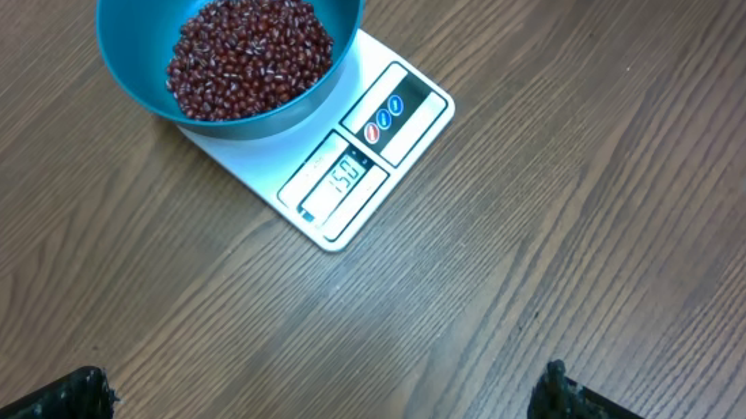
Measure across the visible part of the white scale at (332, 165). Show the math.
Real span ~ 15.1 cm
Edges: (258, 194), (382, 44)
Apparent span = sqrt((382 - 258)**2 + (194 - 44)**2) = 195 px
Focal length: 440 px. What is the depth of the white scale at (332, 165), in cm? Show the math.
Distance from the camera = focal length * real span / apparent span = 440 * 15.1 / 195 = 34.1 cm
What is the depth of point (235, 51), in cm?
30.9
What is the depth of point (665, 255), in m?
0.316
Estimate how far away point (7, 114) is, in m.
0.383
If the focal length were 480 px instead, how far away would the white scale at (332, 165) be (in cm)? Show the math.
Distance from the camera = focal length * real span / apparent span = 480 * 15.1 / 195 = 37.2 cm
